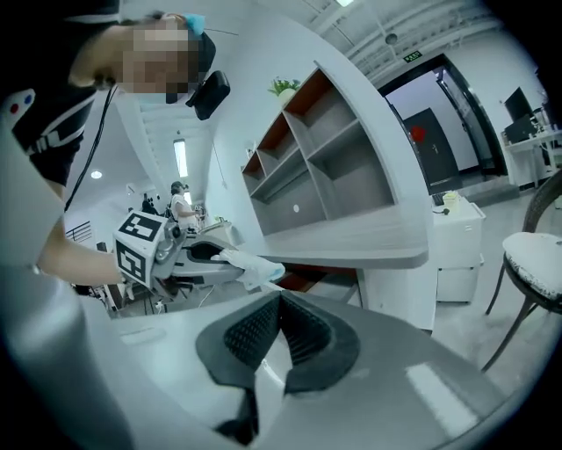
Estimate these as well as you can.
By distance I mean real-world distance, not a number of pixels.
Input: How far is the spot at x=279, y=131 located from the spot at x=251, y=257?
Output: 73.2 cm.
Input: Taking 100 cm as the threshold, is the spot at x=203, y=132 beyond it from the camera?
Output: Yes.
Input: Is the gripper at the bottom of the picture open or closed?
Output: The gripper's two dark jaws are open, with a gap between them.
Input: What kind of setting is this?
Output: It is an indoor room with white walls that looks like an office or lab.
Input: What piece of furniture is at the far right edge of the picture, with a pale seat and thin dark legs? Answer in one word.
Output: Chair
Input: How far is the spot at x=235, y=129 located from the tissue at x=253, y=265?
Output: 147.5 cm.
Input: which one closer to camera, the spot at x=198, y=161 or the spot at x=358, y=300?
Output: The spot at x=358, y=300.
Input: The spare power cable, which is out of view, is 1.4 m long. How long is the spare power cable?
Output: The spare power cable is 1.4 m long.
